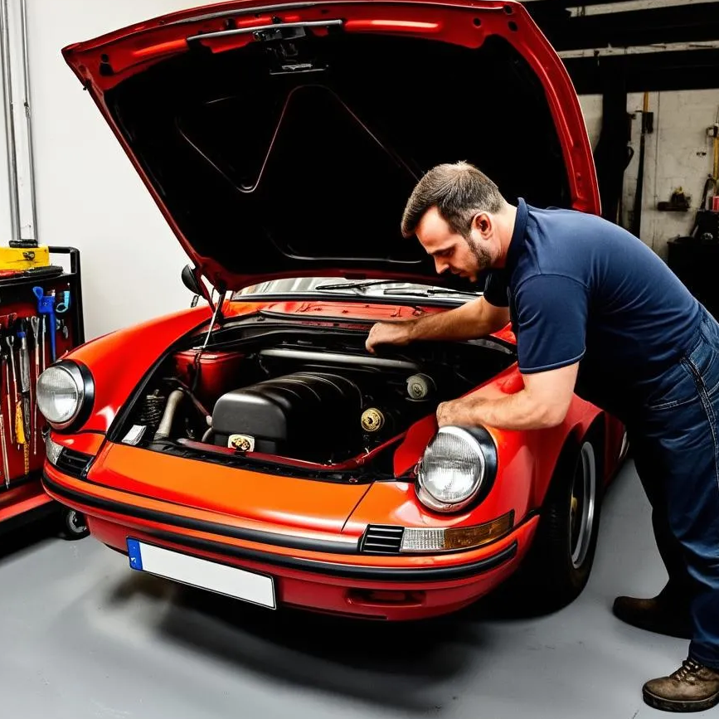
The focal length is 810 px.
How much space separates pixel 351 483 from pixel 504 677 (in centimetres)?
75

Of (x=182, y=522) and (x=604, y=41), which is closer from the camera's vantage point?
(x=182, y=522)

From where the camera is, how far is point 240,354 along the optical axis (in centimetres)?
296

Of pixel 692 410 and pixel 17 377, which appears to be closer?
pixel 692 410

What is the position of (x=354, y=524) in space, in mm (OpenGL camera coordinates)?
(-12, -391, -1913)

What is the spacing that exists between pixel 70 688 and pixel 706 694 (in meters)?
1.70

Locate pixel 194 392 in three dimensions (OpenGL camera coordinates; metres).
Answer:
(-0.57, -0.11, -2.78)

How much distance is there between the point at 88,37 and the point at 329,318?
2240mm

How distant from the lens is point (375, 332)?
264cm

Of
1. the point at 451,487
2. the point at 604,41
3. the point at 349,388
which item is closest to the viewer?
the point at 451,487

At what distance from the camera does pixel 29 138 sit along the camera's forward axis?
3.81 meters

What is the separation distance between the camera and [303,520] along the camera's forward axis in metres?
1.95

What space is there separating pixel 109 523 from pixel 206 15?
137cm

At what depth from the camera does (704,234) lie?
16.7 feet

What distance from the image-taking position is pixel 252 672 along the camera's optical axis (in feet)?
7.43

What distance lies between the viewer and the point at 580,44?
4925 mm

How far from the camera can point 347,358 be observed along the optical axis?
276 centimetres

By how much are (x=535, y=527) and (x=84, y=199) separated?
3.05m

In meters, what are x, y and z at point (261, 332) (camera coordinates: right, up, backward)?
(-0.37, 0.10, -3.02)

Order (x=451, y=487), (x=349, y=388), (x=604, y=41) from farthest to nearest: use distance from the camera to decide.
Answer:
(x=604, y=41), (x=349, y=388), (x=451, y=487)

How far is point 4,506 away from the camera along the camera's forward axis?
311cm

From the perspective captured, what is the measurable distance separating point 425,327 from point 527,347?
0.71m

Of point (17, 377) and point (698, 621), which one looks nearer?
point (698, 621)
